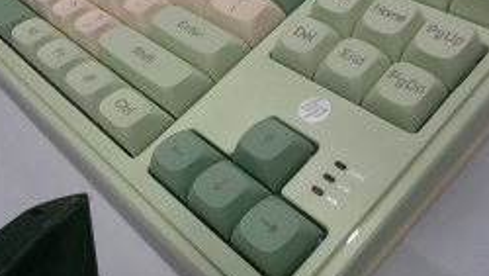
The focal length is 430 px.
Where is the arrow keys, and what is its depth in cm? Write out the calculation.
Location: (239, 183)
Endpoints: (203, 218), (245, 174)
Span in the image = √((245 − 203)² + (218 − 174)²) = 61 px
Physical span ≈ 1.6 cm
Distance = focal length × physical span / span in the image = 430 × 1.6 / 61 = 11.3 cm
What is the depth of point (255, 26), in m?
0.149
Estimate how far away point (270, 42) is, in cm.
14.7
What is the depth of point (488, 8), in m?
0.129
